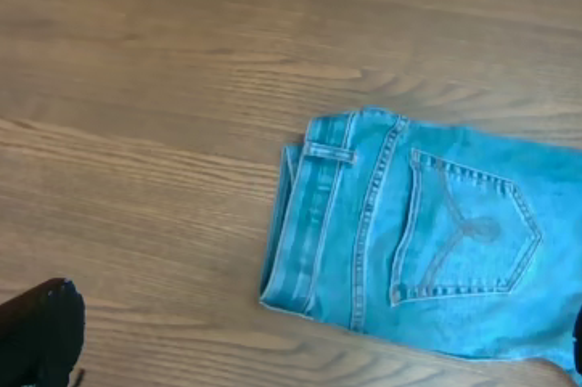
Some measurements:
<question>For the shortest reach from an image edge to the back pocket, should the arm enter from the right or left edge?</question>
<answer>right</answer>
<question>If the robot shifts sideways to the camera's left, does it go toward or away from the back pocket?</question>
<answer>away from</answer>
